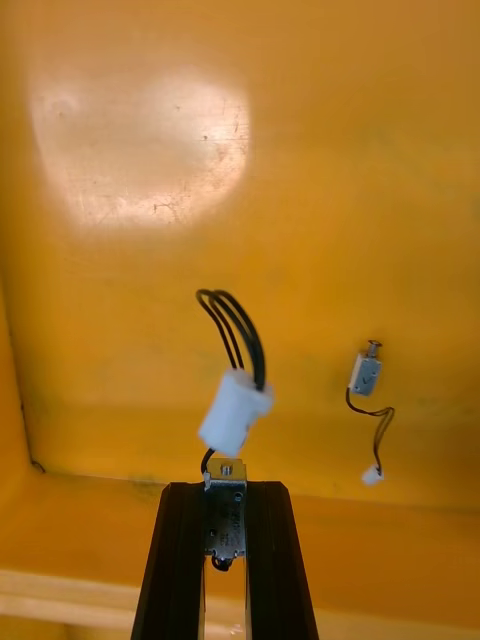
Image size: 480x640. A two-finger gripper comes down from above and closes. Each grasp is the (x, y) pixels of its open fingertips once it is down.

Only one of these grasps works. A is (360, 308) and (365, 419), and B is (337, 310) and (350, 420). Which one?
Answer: A

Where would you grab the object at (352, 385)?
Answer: [[332, 359], [395, 375]]

